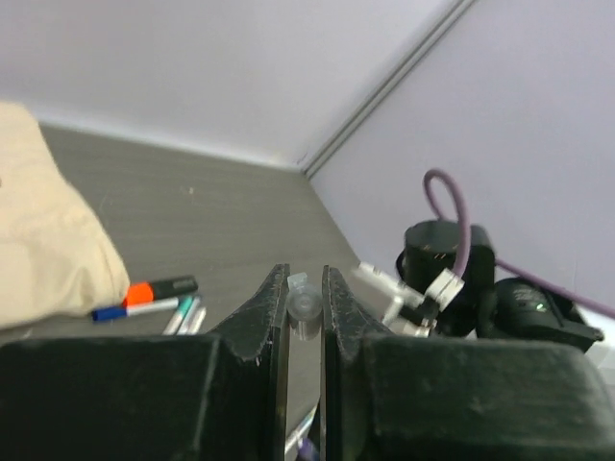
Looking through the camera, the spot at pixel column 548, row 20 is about 70.5 cm away.
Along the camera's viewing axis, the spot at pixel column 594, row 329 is 29.9 cm out.
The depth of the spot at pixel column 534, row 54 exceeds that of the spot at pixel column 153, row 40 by 16.8 cm.
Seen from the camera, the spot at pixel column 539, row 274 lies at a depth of 72.0 cm.
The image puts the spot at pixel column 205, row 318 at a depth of 50.5 cm.
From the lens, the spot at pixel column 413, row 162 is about 86.6 cm away.
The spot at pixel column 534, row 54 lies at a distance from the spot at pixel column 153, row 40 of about 68.9 cm.
